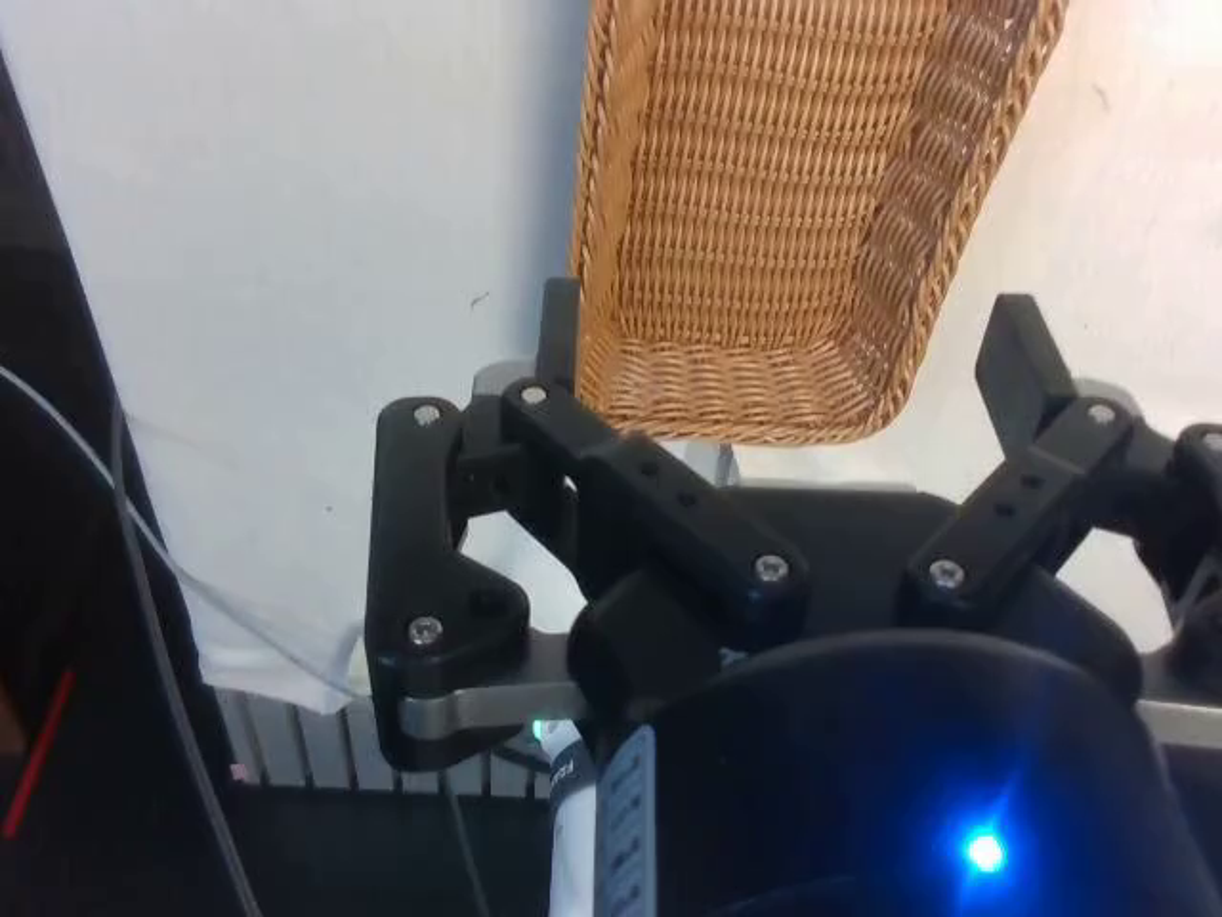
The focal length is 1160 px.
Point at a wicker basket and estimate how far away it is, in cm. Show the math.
Position in the image: (783, 211)
Edge pixels: (577, 223), (974, 223)
Size in pixels = 974 − 577 = 397 px
Actual size ≈ 18.7 cm
Distance from the camera = focal length × actual size ÷ size in pixels = 1160 × 18.7 ÷ 397 = 54.6 cm
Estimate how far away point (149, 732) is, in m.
1.05
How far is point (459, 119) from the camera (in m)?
0.58
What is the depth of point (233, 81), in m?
0.57
